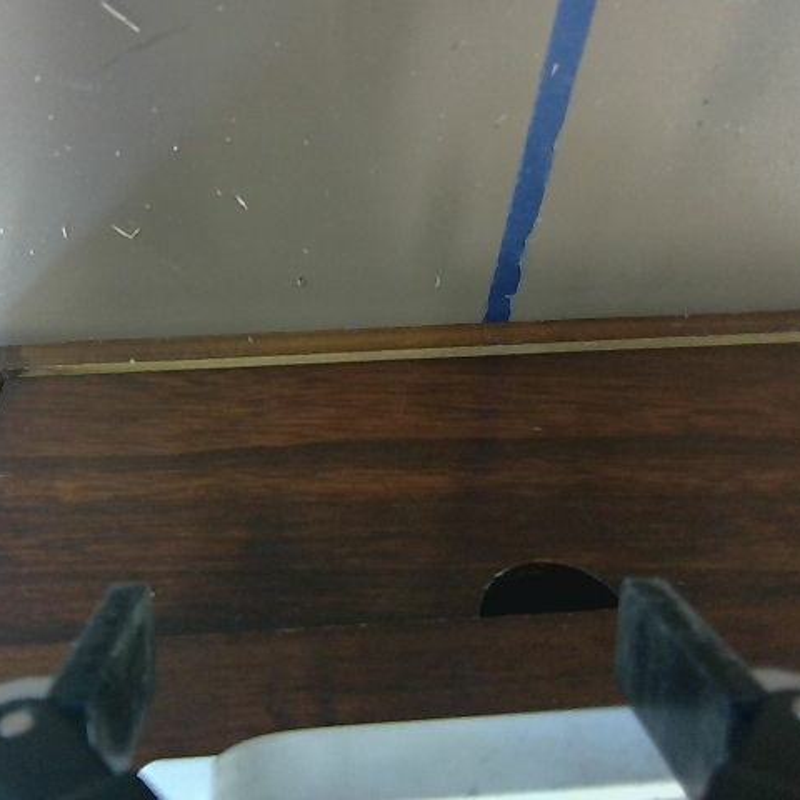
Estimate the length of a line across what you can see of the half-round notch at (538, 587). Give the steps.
Physical size ≈ 3.3 cm
Endpoints: (482, 591), (607, 584)
Size in the image = √((607 − 482)² + (591 − 584)²) = 125 px
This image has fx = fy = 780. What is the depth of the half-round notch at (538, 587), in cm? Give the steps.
Distance = focal length × physical size ÷ size in the image = 780 × 3.3 ÷ 125 = 20.6 cm
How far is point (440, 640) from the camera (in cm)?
18.4
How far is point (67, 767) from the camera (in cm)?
8.4
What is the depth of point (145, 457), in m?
0.238
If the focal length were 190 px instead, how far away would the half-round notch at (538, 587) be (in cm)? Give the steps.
Distance = focal length × physical size ÷ size in the image = 190 × 3.3 ÷ 125 = 5.0 cm
